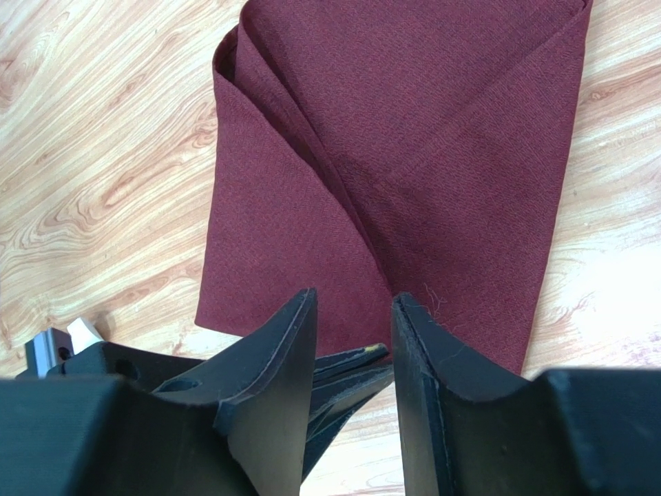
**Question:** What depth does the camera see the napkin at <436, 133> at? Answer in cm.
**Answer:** I'd estimate 26.7 cm.

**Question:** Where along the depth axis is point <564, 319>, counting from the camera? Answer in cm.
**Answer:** Looks like 23.7 cm.

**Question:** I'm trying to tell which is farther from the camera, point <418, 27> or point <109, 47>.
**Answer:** Point <109, 47> is further away.

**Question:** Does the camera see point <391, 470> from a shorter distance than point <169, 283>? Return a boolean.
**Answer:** true

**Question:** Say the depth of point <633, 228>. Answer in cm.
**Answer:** Approximately 21.9 cm.

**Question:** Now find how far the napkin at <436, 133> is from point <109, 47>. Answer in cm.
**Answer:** Around 33.4 cm.

